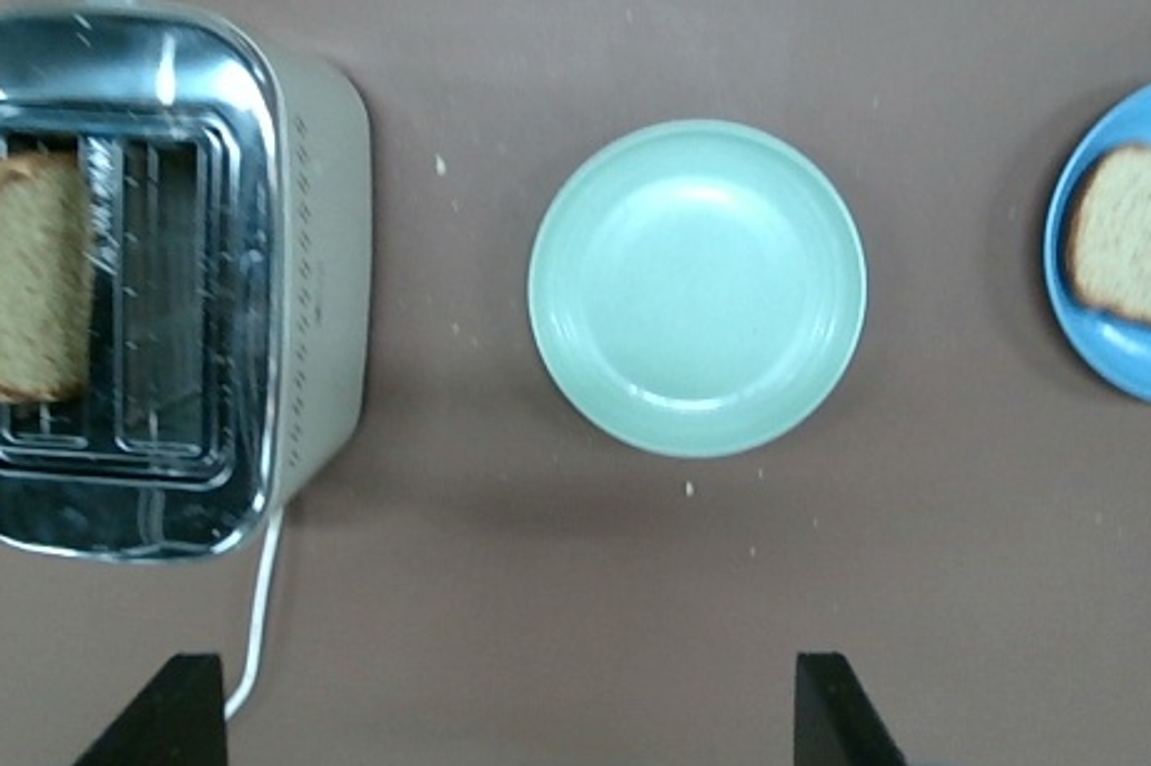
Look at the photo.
[request] Let me know the depth of the bread slice @ x=8, y=260. In centimetres, please.
[reply] 39.5
[request] Let me know the depth of the pale mint-green plate @ x=697, y=273. In centimetres, please.
[reply] 58.6
[request] will need to grip the pale mint-green plate @ x=697, y=273, how wide is it
In centimetres, please.
[reply] 19.8
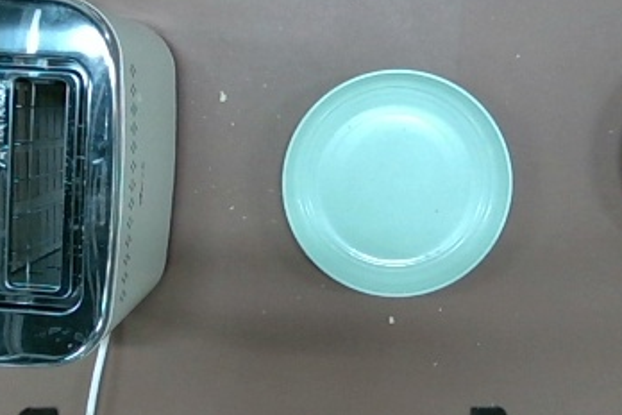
[request] Let me know the depth of the toaster @ x=77, y=79. In centimetres, please.
[reply] 44.1
[request] Let me know the depth of the pale mint-green plate @ x=399, y=165. In centimetres, please.
[reply] 61.5
